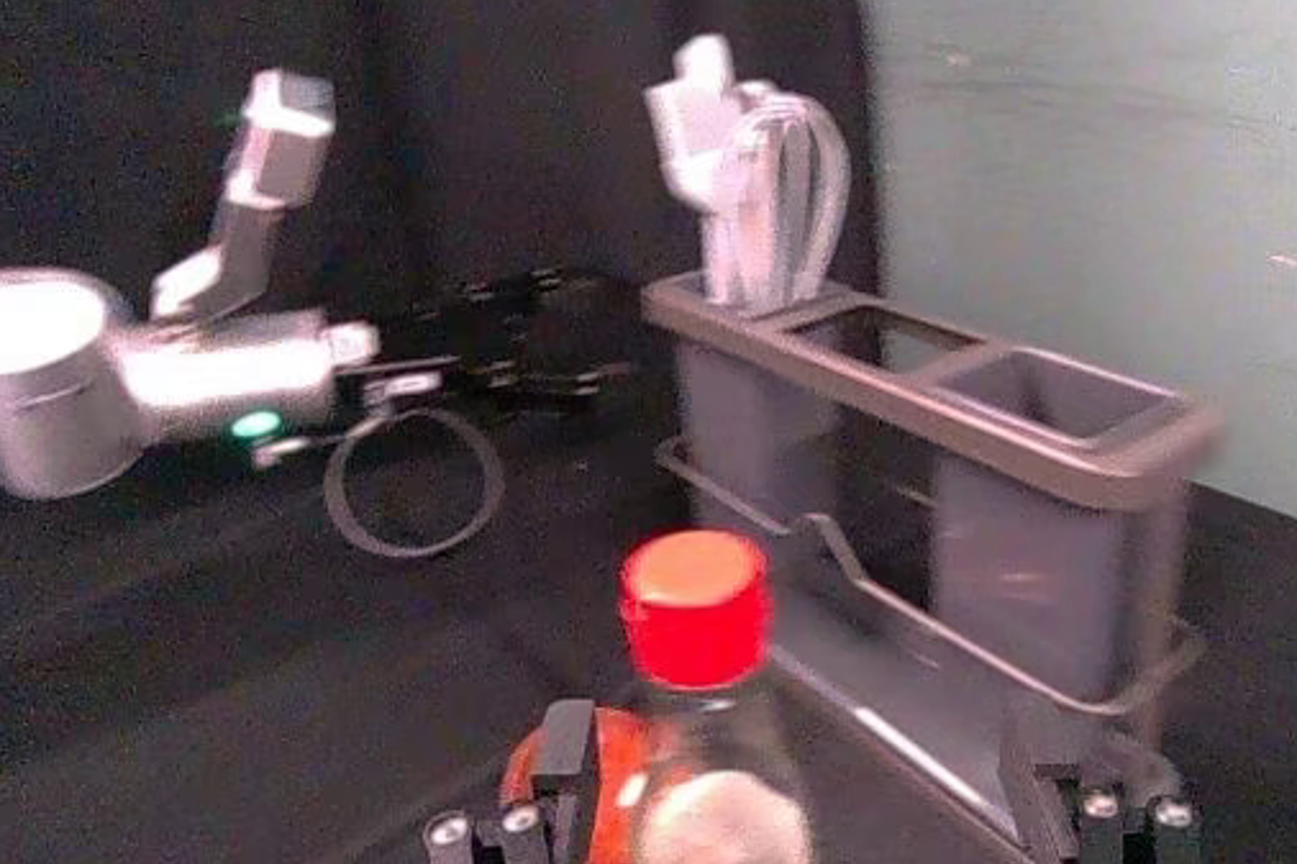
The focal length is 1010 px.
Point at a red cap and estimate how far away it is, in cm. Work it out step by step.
Position in the image: (695, 603)
Endpoints: (695, 531), (695, 688)
Apparent size = 688 − 531 = 157 px
Real size ≈ 3.5 cm
Distance = focal length × real size ÷ apparent size = 1010 × 3.5 ÷ 157 = 22.5 cm
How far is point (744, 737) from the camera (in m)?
0.229
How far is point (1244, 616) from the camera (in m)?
0.463
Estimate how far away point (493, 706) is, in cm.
43.9
